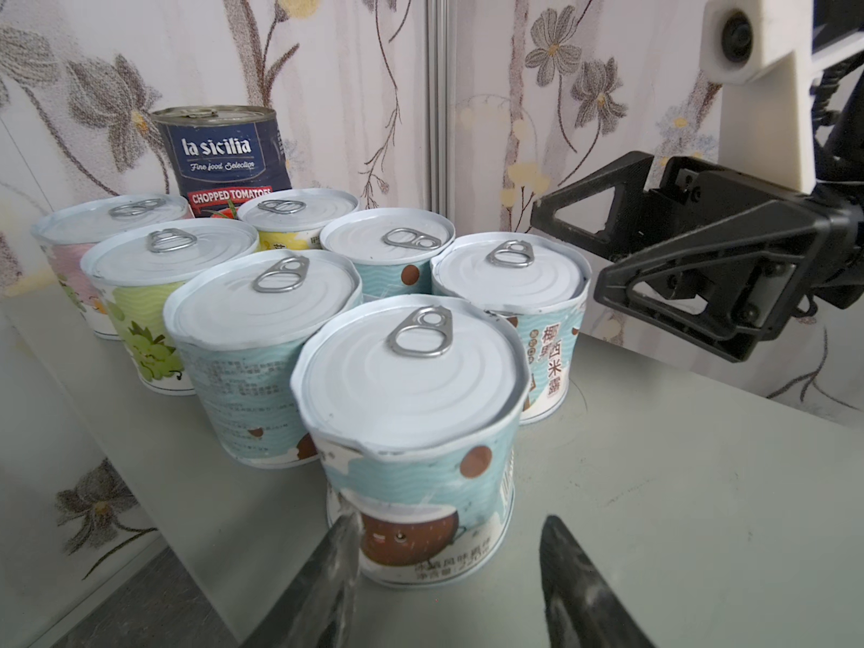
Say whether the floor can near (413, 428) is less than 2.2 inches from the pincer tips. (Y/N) Y
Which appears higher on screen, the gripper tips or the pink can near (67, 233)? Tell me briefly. The pink can near (67, 233) is higher in the image.
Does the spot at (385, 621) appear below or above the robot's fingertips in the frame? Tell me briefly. In the frame, the spot at (385, 621) is below the robot's fingertips.
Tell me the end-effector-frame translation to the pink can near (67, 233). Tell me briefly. It's 8.0 inches left, 1.5 inches up and 5.3 inches forward.
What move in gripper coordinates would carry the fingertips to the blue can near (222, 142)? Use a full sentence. It's 5.5 inches left, 3.1 inches up and 7.4 inches forward in the gripper's frame.
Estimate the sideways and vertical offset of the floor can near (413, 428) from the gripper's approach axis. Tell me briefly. Shift 0.3 inches left and 0.9 inches up.
